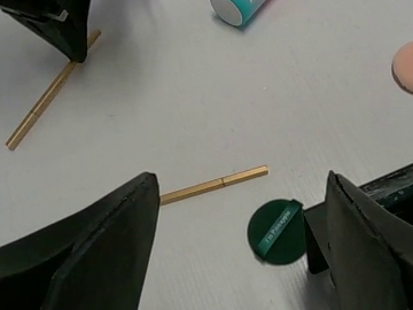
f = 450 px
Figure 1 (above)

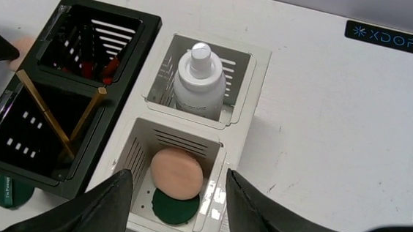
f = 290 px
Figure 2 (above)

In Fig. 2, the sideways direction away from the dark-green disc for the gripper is right.
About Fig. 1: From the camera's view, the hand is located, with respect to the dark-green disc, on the left.
